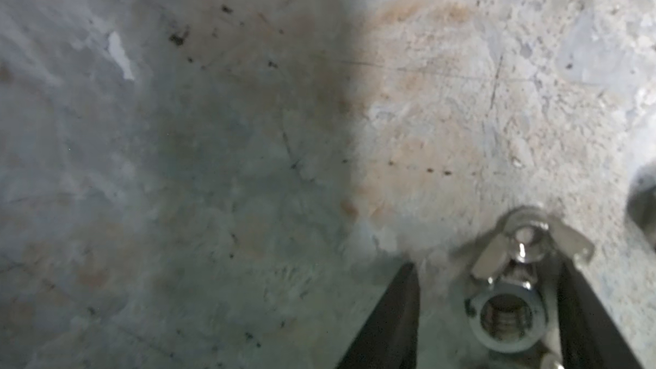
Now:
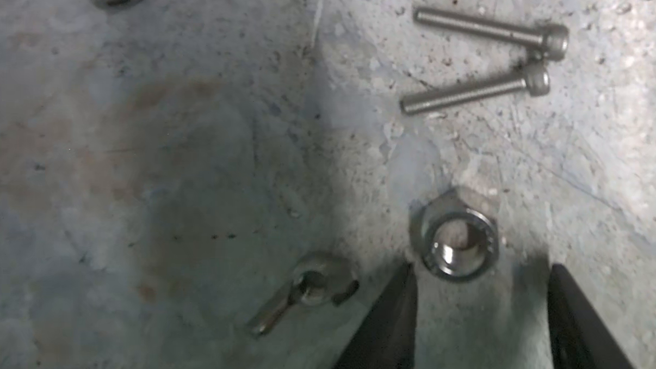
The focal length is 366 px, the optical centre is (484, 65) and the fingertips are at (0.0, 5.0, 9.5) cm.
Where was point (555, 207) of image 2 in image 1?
out of view
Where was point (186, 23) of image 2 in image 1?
out of view
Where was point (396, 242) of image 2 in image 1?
[616, 215]
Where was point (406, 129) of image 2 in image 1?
out of view
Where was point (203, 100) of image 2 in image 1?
[453, 26]
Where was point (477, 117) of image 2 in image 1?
out of view
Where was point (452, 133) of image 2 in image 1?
out of view
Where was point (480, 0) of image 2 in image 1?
out of view
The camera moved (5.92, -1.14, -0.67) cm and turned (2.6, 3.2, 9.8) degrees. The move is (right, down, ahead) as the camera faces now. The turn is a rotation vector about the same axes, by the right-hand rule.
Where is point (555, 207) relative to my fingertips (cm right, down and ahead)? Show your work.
In image 1: out of view, so can't triangulate
Depth by eye ≈ 10.2 cm
Right of the camera ≈ 2.0 cm
Down from the camera ≈ 3.7 cm
Offset = (right, down, depth) - fingertips = (2.0, 3.7, 10.2) - (0.0, 5.0, 9.5) = (2.0, -1.3, 0.7) cm
Between the fingers? maybe
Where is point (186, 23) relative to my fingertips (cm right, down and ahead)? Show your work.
In image 1: out of view, so can't triangulate
Depth by eye ≈ 9.1 cm
Right of the camera = (x - centre x) × depth / focal length = (186 - 484) × 9.1 / 366 = -7.4 cm
Down from the camera = (y - centre y) × depth / focal length = (23 - 65) × 9.1 / 366 = -1.0 cm
Offset = (right, down, depth) - fingertips = (-7.4, -1.0, 9.1) - (0.0, 5.0, 9.5) = (-7.4, -6.0, -0.4) cm
Between the fingers? no
